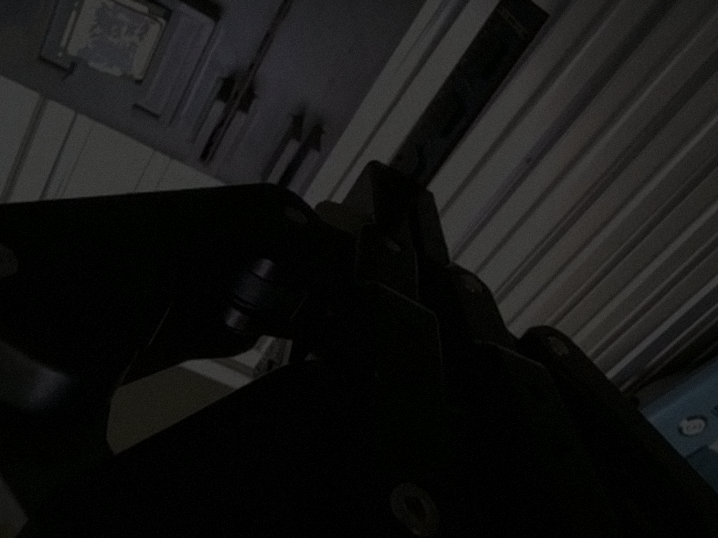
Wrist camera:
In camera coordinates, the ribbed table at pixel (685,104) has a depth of 30.2 centimeters.
